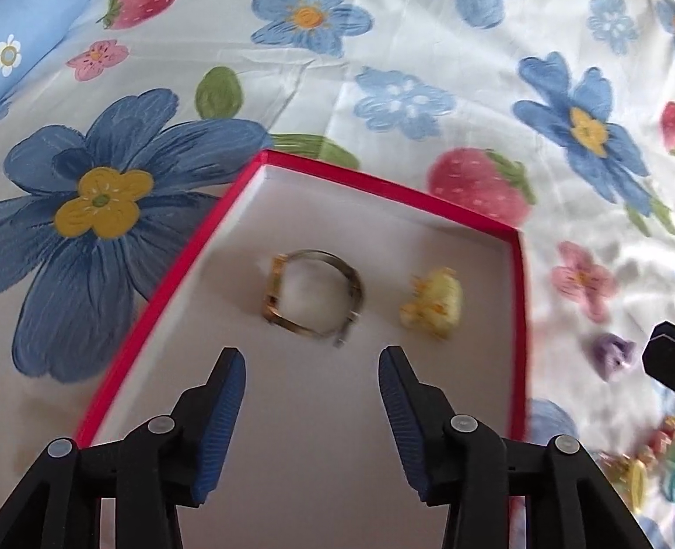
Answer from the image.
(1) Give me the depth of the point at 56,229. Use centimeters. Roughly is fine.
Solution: 21 centimeters.
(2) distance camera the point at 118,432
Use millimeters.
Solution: 153 millimeters.
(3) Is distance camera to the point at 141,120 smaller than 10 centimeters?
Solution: No.
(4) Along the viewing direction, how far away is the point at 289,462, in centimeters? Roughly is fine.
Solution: 16 centimeters.
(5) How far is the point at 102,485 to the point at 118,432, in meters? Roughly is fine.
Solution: 0.12 meters.
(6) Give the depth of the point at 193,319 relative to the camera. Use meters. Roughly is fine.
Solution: 0.20 meters.
